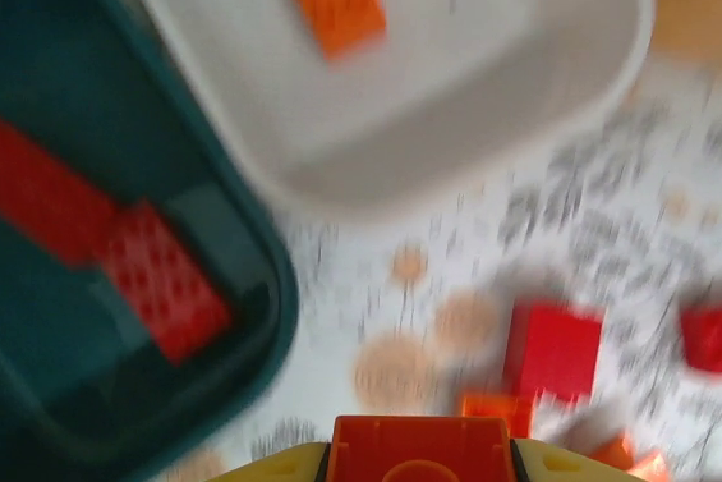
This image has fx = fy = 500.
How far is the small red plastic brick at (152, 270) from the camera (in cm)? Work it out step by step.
Physical size ≈ 6.5 cm
Edges: (117, 222), (205, 344)
Size in pixels = sqrt((205 - 117)^2 + (344 - 222)^2) = 150 px
Depth = focal length * physical size / size in pixels = 500 * 6.5 / 150 = 21.7 cm
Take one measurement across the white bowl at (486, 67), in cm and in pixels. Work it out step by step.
Physical size ≈ 14.8 cm
Edges: (197, 97), (622, 97)
Size in pixels = 622 - 197 = 425 px
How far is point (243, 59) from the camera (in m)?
0.229
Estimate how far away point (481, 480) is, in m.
0.086
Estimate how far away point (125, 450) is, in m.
0.227
